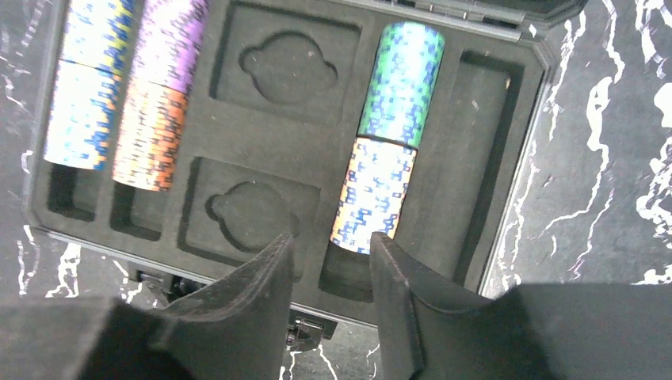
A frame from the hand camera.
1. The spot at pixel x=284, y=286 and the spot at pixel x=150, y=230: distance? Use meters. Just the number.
0.184
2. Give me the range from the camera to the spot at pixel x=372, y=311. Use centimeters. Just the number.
22.9
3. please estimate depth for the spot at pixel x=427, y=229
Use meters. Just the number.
0.244
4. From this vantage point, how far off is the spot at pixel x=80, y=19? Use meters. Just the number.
0.217
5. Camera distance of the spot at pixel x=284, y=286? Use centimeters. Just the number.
12.3
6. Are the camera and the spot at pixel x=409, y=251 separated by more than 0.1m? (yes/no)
Yes.
